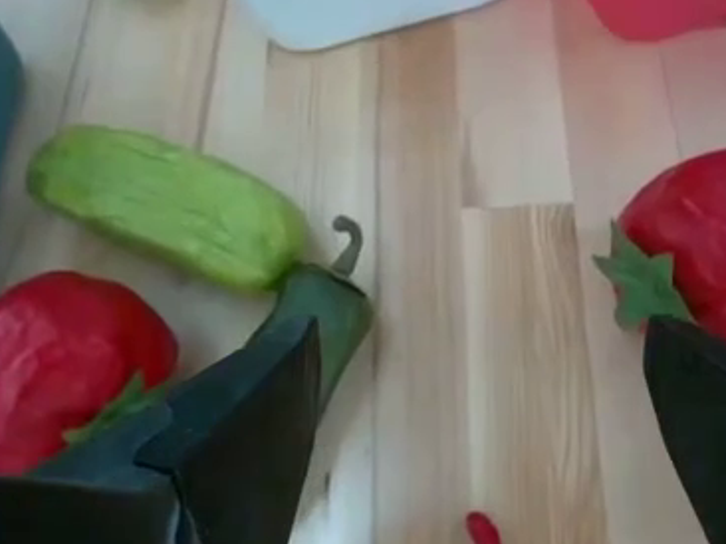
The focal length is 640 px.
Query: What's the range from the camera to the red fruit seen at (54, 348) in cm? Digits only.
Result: 18.8
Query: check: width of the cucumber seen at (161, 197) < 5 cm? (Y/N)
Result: Y.
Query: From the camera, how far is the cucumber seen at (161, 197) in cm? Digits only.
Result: 22.7
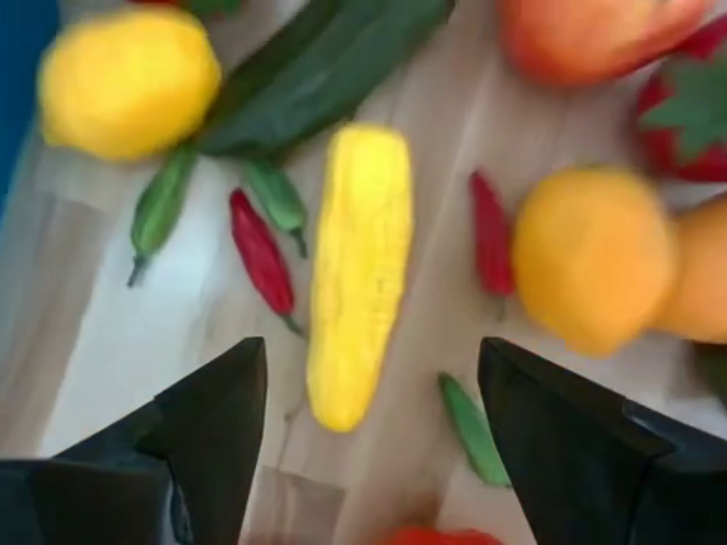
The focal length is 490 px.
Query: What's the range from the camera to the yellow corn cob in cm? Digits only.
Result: 18.1
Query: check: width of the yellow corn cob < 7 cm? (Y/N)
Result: Y.
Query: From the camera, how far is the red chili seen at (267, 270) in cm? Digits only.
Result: 20.4
